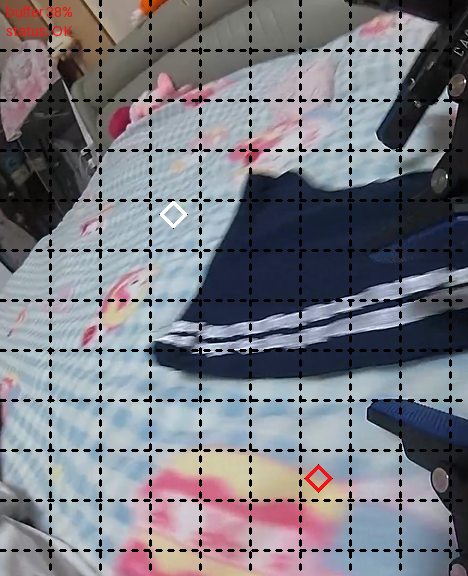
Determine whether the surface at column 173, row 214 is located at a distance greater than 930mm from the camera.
No.
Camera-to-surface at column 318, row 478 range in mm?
118mm or so.
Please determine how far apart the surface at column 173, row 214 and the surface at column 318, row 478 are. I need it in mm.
446mm or so.
